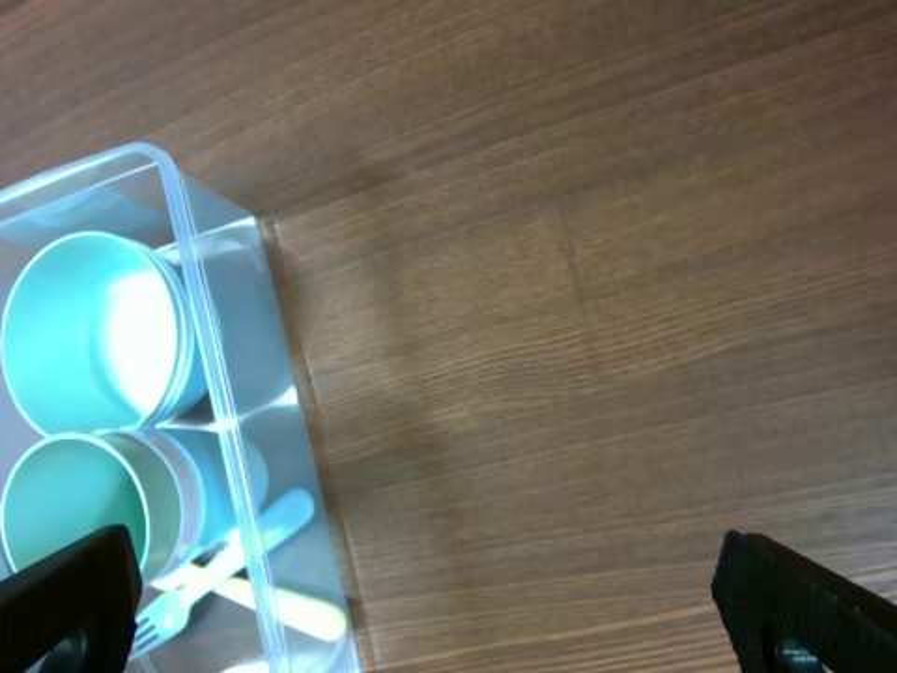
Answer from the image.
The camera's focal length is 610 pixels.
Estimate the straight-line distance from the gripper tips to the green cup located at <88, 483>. 258 mm
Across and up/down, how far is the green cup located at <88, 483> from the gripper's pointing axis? 170 mm to the left and 113 mm down
